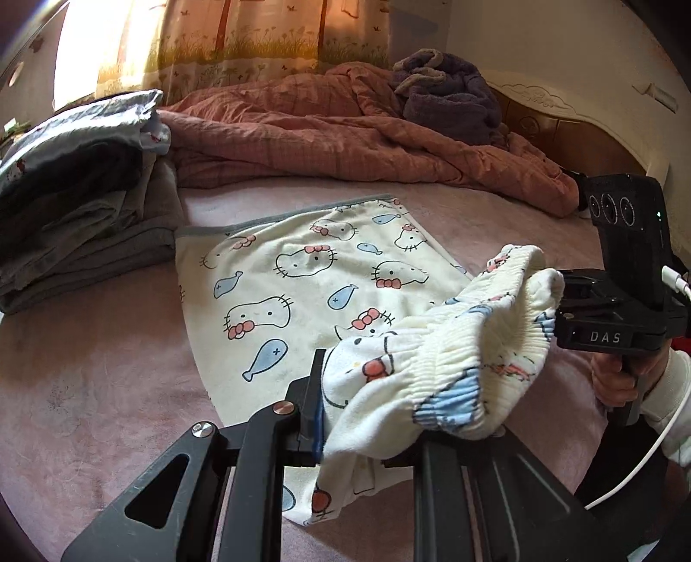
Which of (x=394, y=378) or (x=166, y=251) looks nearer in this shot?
(x=394, y=378)

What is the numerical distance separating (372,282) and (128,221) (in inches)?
9.71

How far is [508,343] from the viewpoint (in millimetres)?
73

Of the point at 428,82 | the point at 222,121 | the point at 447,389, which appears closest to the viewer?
the point at 447,389

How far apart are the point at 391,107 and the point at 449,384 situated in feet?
3.01

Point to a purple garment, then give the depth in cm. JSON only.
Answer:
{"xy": [449, 95], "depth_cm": 59.5}

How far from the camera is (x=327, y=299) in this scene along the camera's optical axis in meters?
0.20

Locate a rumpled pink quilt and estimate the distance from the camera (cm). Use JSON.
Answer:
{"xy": [346, 143], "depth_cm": 41.7}

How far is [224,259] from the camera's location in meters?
0.21

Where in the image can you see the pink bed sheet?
(87, 368)

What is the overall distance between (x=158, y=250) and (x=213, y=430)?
22.1cm

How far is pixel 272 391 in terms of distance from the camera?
134 mm

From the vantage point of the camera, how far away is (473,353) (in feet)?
0.20

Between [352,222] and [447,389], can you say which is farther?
[352,222]

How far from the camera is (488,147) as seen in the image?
54.4cm

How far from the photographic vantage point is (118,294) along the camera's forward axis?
0.18m

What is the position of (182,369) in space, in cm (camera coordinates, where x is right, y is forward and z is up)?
(-10.4, 14.1, -5.2)

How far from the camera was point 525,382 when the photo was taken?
64mm

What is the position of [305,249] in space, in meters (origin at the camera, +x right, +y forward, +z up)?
(-0.034, 0.234, 0.035)

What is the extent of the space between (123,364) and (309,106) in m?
0.76
